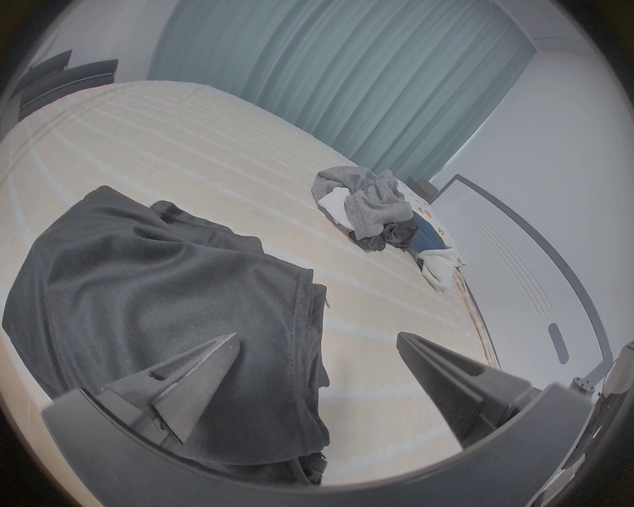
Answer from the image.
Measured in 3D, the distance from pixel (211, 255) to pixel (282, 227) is 13.6 centimetres.
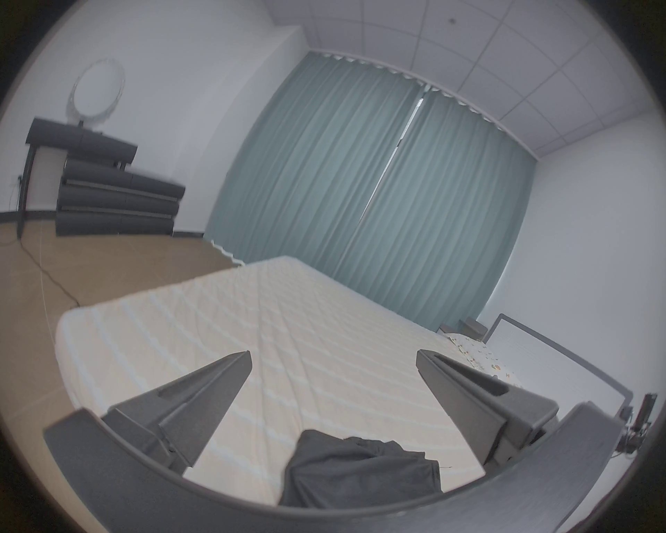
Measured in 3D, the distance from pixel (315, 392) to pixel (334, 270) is 142.9 centimetres.
